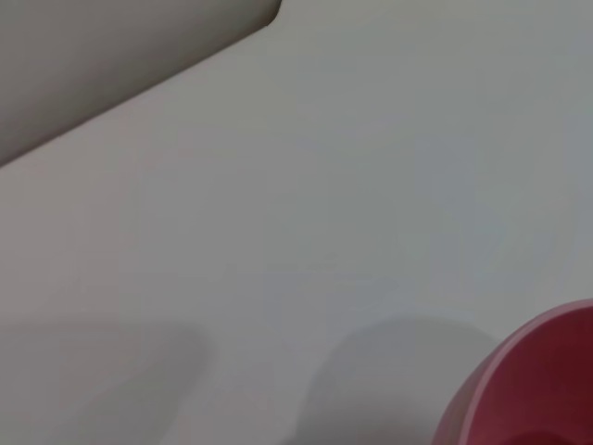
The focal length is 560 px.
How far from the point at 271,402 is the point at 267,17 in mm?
306

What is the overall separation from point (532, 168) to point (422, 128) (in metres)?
0.073

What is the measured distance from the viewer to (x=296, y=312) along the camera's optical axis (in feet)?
0.925

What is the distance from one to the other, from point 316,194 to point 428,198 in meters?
0.068

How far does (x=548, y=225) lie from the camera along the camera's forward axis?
1.114ft

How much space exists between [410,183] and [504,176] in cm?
6.3

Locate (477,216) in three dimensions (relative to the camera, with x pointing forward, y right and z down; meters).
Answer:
(0.335, 0.111, -0.005)

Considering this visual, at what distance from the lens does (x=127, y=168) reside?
317mm

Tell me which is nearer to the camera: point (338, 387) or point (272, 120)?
point (338, 387)

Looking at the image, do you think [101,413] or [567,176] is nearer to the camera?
[101,413]

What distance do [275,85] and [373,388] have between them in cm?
20.5

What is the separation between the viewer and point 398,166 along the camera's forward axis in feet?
1.140

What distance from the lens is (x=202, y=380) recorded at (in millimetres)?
256

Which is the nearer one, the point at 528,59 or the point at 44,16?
the point at 44,16

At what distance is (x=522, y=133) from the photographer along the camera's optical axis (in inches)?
15.00

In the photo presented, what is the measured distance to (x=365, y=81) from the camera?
0.387 m

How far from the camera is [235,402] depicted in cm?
25.3

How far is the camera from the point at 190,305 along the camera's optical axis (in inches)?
10.85

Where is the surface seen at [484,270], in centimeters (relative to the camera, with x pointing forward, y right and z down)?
(31.4, 10.7, 2.5)

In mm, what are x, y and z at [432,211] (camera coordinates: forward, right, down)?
(332, 83, -8)

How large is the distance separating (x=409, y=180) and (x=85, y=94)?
20.6cm
